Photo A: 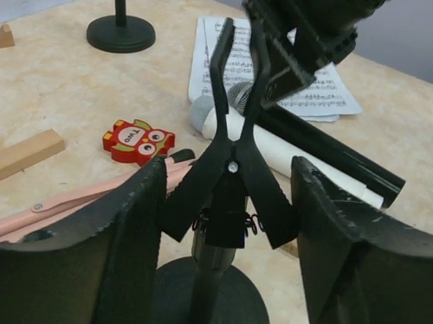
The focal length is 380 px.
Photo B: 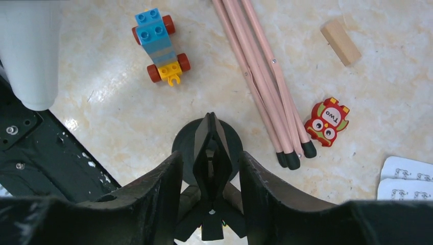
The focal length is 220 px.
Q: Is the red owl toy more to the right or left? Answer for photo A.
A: Left
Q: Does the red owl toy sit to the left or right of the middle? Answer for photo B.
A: Right
